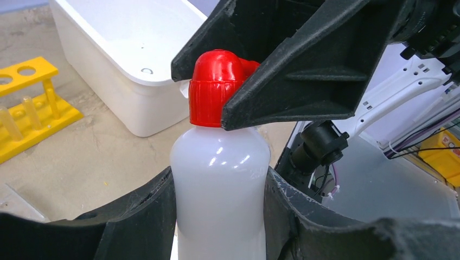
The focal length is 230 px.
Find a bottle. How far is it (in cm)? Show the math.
Pixel: (219, 157)
Endpoints: (170, 154), (269, 154)
Apparent size = 269 − 170 = 99 px
Real size ≈ 5.2 cm
Depth = focal length × real size / apparent size = 230 × 5.2 / 99 = 12.1 cm
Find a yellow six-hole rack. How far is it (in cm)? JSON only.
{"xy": [34, 119], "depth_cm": 36.6}
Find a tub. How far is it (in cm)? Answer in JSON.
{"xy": [123, 36], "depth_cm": 59.4}
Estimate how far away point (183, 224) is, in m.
0.125
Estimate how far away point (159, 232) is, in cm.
9.9
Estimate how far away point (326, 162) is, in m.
0.464
